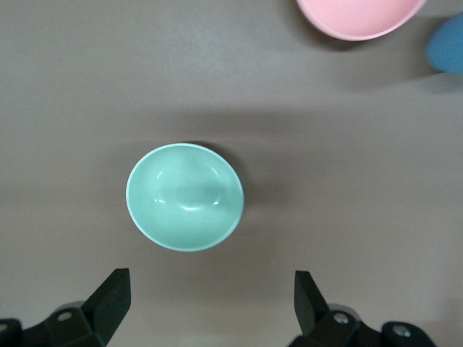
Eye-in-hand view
The separation between the fingertips and the pink bowl located at (x=346, y=19) measures 28.6 centimeters.
Right now, the small pale mint-green bowl located at (x=185, y=195) is 21.3 centimeters from the gripper tips.
